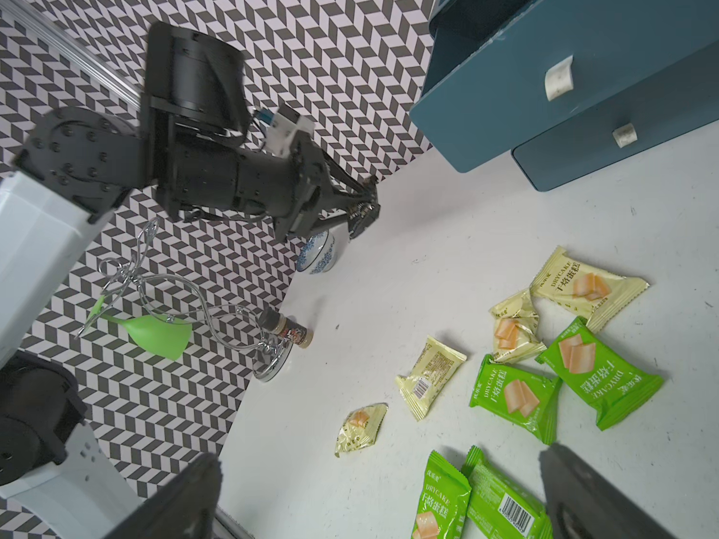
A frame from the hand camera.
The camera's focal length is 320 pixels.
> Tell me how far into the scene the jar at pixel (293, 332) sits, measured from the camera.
60.1 centimetres
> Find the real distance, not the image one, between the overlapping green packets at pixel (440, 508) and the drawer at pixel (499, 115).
29.1 centimetres
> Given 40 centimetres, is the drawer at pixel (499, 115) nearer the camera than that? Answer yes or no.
yes
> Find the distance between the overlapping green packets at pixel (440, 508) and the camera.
27.0 centimetres
